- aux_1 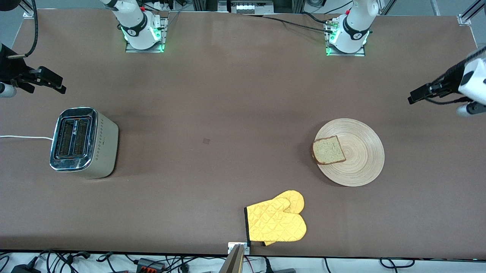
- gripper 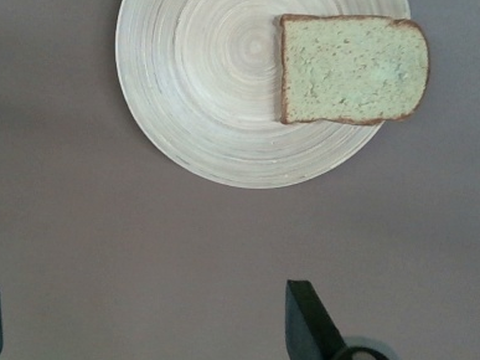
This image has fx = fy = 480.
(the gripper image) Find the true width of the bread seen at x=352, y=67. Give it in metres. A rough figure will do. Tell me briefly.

Somewhere near 0.14m.

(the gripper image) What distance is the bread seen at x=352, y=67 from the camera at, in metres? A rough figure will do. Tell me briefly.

The camera is 0.49m from the bread seen at x=352, y=67.

